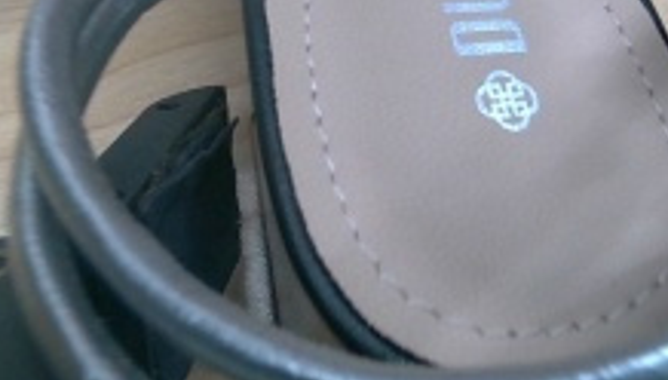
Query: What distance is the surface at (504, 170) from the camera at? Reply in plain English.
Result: The camera is 0.071 metres from the surface at (504, 170).
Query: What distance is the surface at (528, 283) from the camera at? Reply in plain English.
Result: The camera is 0.066 metres from the surface at (528, 283).
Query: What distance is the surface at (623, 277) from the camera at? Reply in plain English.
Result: The camera is 0.067 metres from the surface at (623, 277).
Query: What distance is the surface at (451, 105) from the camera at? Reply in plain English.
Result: The camera is 0.074 metres from the surface at (451, 105).
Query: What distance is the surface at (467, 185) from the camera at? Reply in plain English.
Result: The camera is 0.070 metres from the surface at (467, 185).
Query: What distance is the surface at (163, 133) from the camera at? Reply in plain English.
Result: The camera is 0.091 metres from the surface at (163, 133).
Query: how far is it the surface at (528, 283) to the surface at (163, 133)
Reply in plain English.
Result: Best guess: 0.052 metres.
